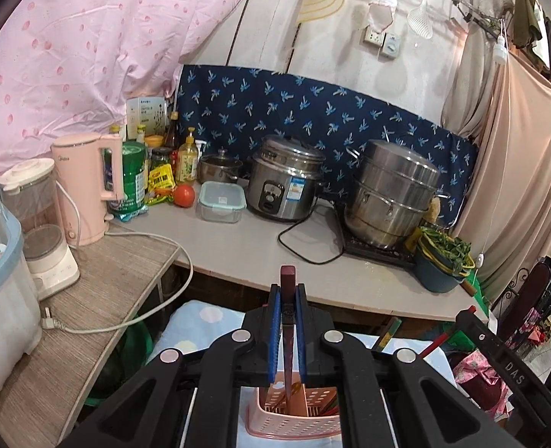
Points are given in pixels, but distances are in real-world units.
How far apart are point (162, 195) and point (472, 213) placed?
4.288 feet

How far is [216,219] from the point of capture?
0.703 m

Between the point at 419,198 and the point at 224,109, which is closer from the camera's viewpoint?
the point at 419,198

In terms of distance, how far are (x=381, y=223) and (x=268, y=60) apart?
0.854m

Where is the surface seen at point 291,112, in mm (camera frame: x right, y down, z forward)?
(62, -461, 888)

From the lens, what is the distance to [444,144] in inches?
32.77

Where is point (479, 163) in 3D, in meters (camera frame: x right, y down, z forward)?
(0.941, -0.292, 0.754)

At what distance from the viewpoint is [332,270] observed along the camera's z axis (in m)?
0.635

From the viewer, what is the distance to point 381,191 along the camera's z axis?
644mm

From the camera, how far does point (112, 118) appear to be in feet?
1.960

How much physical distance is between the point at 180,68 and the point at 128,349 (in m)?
1.093

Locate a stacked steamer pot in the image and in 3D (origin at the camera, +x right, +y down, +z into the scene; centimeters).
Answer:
(392,199), at (34.3, -7.5, 62.9)

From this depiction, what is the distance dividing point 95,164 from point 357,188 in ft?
2.412

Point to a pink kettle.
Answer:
(86,183)

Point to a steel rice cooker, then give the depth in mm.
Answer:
(282, 183), 726 mm

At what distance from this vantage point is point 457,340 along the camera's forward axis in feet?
2.264

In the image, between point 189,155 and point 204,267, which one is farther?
point 189,155

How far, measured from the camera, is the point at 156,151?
733mm

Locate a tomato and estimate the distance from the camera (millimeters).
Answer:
[183,195], 720 millimeters

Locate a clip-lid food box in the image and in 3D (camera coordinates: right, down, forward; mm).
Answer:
(220, 202), at (-164, -65, 687)

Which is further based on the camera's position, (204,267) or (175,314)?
(204,267)

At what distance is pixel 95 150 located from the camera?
374 millimetres
